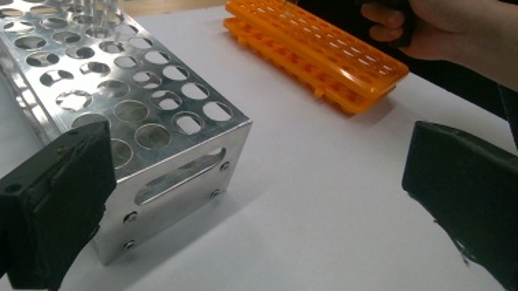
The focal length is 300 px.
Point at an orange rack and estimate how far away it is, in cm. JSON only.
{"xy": [351, 74], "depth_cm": 33.3}
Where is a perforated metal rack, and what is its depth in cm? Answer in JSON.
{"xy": [87, 73], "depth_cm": 18.6}
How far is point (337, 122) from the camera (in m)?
0.341
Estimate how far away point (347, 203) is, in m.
0.251
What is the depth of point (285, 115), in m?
0.327
